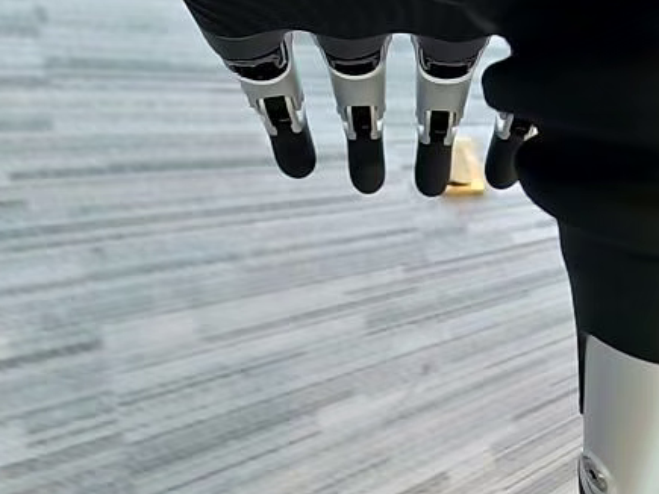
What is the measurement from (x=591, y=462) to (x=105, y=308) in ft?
1.90

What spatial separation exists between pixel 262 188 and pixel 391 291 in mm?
236

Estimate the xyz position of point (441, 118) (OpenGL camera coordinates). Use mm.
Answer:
(38, 44, -162)

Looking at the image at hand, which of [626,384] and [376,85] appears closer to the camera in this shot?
[626,384]

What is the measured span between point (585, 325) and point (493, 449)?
72.2 cm

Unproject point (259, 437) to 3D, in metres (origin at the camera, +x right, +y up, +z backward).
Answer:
(-0.083, -0.230, -0.575)

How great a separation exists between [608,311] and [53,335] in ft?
1.95

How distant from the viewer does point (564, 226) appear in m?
0.06

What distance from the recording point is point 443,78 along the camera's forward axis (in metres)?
0.14

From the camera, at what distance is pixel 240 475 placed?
554 mm

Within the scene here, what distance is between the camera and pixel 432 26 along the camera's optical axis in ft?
0.28

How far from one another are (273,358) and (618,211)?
0.59 meters

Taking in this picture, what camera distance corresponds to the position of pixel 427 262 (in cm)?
74.6

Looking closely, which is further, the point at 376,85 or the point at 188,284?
the point at 188,284

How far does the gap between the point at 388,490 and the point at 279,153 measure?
0.56m

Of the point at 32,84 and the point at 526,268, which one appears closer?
the point at 32,84

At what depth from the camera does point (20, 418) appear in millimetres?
511

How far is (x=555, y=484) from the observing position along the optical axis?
2.300 feet

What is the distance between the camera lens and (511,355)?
74.6 centimetres

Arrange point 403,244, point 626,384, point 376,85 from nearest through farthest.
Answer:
1. point 626,384
2. point 376,85
3. point 403,244

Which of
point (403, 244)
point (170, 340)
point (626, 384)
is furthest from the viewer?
point (403, 244)

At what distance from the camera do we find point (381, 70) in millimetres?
150

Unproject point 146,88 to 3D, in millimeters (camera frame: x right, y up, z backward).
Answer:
(-232, 202, -670)
